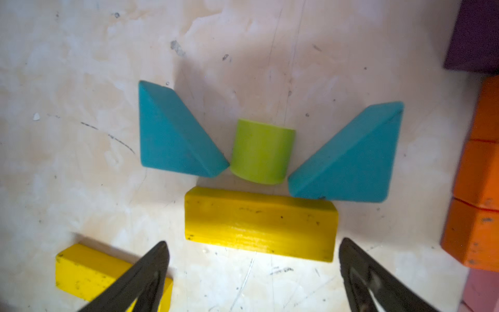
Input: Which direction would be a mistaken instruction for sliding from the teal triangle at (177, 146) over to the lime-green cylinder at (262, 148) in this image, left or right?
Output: left
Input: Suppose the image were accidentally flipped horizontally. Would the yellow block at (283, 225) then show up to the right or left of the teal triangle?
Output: left
